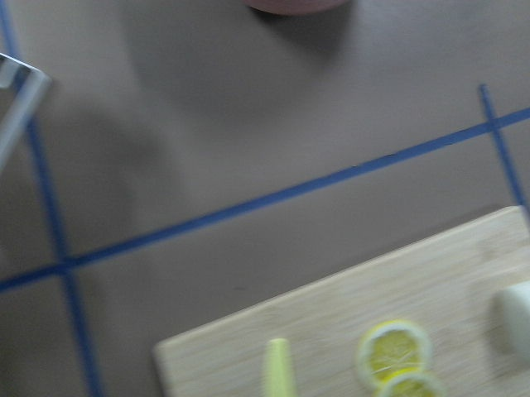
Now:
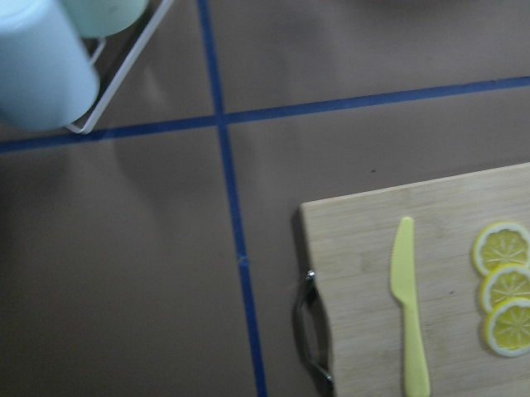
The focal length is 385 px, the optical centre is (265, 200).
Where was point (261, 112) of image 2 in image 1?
[110, 253]
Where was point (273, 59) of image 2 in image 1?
[114, 194]
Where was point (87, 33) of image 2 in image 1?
out of view
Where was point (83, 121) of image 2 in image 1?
out of view
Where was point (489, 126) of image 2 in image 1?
[358, 215]
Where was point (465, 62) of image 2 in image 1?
[318, 155]
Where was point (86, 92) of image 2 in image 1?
out of view
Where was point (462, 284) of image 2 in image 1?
out of view
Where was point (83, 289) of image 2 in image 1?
out of view
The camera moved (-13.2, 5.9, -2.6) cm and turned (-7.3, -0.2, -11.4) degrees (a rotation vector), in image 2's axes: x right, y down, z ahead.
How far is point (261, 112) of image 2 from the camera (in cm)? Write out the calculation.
Match in image 1: (110, 253)
Lens distortion: small
With the camera's turn undone = (110, 253) rotated by (7.3, 0.2, 11.4) degrees = (110, 173)
Parallax in x = 110 - 261 = -151 px
Pixels from centre = 110 - 265 = -155 px
Depth = (focal length × move right - pixels from centre × move ahead) / parallax = (385 × (-13.2) - (-155) × (-2.6)) / (-151) = (-5082 - 403) / (-151) = -5485 / (-151) = 36.3 cm
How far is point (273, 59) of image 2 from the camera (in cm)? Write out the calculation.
Match in image 1: (114, 194)
Lens distortion: small
With the camera's turn undone = (114, 194) rotated by (7.3, 0.2, 11.4) degrees = (122, 115)
Parallax in x = 122 - 273 = -151 px
Pixels from centre = 122 - 265 = -143 px
Depth = (focal length × move right - pixels from centre × move ahead) / parallax = (385 × (-13.2) - (-143) × (-2.6)) / (-151) = (-5082 - 371.8) / (-151) = -5453.8 / (-151) = 36.1 cm
